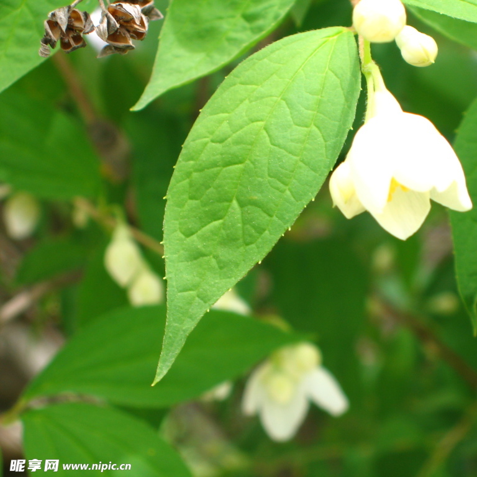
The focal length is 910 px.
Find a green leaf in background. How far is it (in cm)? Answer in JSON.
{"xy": [253, 167], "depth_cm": 14.0}
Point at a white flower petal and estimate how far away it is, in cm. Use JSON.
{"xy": [373, 163], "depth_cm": 13.9}
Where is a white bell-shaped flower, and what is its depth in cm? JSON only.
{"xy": [398, 169], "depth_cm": 13.9}
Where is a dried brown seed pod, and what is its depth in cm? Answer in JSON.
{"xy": [65, 30], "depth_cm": 14.9}
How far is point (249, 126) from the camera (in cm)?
14.1
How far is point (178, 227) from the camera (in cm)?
13.8
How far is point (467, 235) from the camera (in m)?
0.163
